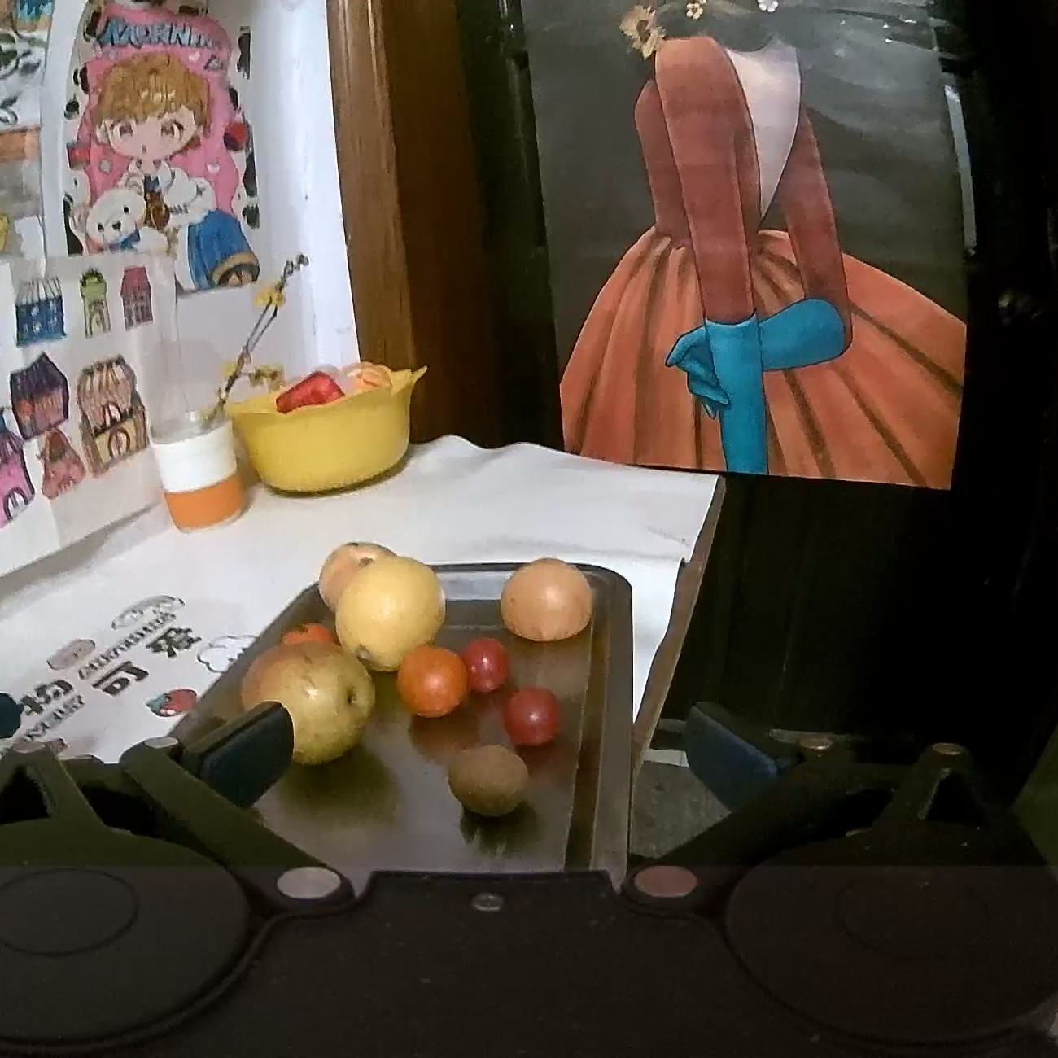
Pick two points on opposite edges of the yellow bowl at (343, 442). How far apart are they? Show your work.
Actual size: about 16.6 cm
Edges: (248, 451), (409, 422)
Size in pixels = sqrt((409 - 248)^2 + (451 - 422)^2) = 164 px
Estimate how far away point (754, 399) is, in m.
0.762
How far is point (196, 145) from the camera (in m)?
0.493
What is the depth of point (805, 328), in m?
0.692
